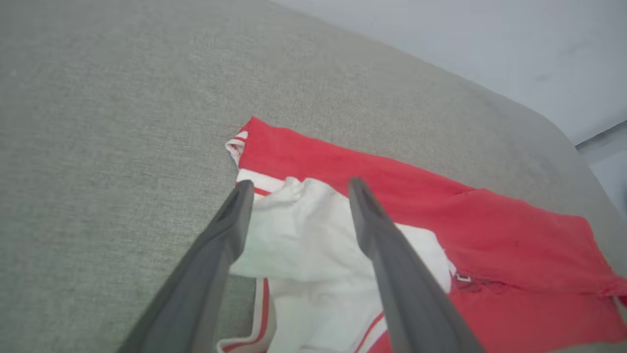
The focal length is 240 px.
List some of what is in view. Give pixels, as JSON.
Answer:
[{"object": "white sleeve", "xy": [299, 230]}]

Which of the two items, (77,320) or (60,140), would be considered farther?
(60,140)

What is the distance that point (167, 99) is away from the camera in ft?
0.61

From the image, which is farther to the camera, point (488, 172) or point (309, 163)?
point (488, 172)

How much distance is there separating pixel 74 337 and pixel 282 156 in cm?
15.5

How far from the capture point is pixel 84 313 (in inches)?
4.53

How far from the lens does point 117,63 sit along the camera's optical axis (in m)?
0.19

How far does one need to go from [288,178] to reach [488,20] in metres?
0.65

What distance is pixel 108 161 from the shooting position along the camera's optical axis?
0.15 meters

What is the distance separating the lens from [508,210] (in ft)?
0.79

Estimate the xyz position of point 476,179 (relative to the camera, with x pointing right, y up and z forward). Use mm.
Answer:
(188, -12, 270)

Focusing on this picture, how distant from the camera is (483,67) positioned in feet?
2.08

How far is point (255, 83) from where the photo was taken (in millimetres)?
227

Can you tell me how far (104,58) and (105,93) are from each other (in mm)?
40

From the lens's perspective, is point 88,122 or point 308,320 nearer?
point 308,320

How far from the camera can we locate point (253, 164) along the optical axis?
174 mm

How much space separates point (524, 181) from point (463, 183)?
0.416ft

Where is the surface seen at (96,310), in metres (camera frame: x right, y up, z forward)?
(-0.111, -0.074, 0.118)
